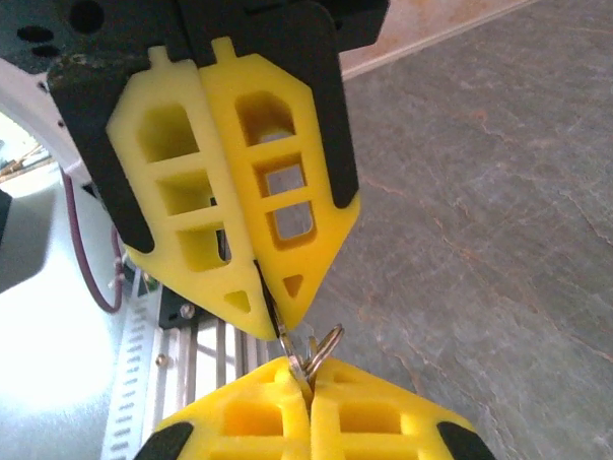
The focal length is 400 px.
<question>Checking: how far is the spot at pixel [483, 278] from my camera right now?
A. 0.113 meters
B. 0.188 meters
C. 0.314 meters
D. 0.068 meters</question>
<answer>C</answer>
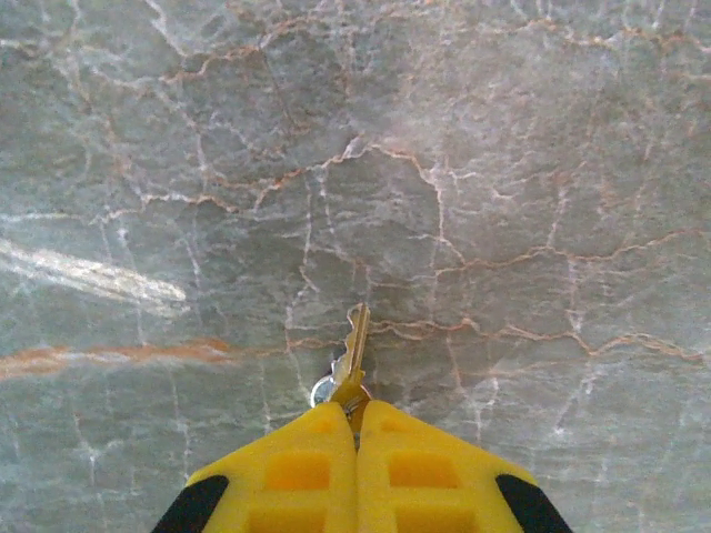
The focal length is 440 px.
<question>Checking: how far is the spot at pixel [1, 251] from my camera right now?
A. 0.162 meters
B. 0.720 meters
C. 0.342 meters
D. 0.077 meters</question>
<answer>D</answer>
